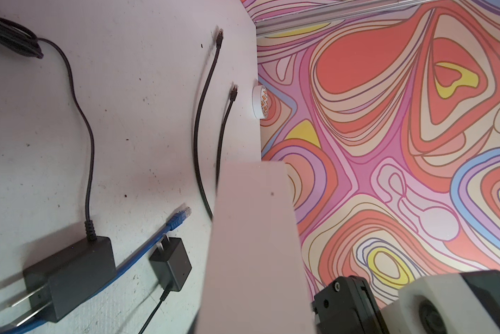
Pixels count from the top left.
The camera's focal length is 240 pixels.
### 3 cm wide hole, the small black adapter @ (172, 264) pass or not
1: Yes
2: No
2

### If you stretched a string from the large black power adapter @ (72, 278) straight to the small black adapter @ (172, 264), how long would it be?
1: 4.9 cm
2: 11.7 cm
3: 3.2 cm
4: 7.6 cm
2

### What depth would a depth sensor at the camera report for the large black power adapter @ (72, 278)?
1: 4.8 cm
2: 16.8 cm
3: 2.6 cm
4: 9.0 cm
2

